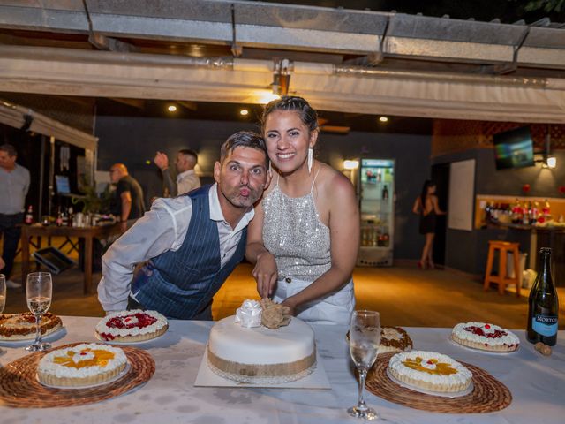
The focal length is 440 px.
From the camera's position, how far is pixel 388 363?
151 cm

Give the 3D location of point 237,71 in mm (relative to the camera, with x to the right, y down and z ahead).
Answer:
(-304, -936, 2938)

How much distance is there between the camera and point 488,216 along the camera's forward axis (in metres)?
8.93

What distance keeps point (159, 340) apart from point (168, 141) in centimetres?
1001

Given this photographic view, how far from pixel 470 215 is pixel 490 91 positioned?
668 centimetres

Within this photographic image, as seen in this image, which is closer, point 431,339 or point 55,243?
point 431,339

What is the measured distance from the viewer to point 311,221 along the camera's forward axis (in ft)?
7.62

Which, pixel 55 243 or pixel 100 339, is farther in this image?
pixel 55 243

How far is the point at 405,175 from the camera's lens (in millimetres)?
11336

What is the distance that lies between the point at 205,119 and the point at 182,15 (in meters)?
8.47

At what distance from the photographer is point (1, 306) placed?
1.74m

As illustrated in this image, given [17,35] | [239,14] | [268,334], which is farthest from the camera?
[17,35]

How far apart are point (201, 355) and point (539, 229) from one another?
25.3ft

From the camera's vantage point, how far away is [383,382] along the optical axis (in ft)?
4.51

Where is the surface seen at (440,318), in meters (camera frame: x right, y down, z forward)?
(2.00, 1.35, 5.57)

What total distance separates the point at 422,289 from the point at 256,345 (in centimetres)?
682

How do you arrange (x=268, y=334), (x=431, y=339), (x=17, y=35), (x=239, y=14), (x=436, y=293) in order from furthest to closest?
(x=436, y=293)
(x=17, y=35)
(x=239, y=14)
(x=431, y=339)
(x=268, y=334)

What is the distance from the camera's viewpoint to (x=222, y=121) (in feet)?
36.8

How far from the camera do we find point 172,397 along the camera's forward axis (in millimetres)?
1227

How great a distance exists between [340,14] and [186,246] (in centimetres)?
186

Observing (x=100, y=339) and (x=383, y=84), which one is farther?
(x=383, y=84)

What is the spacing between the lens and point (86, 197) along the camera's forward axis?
776 cm

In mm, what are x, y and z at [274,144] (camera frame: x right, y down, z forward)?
(-39, -315, 2051)
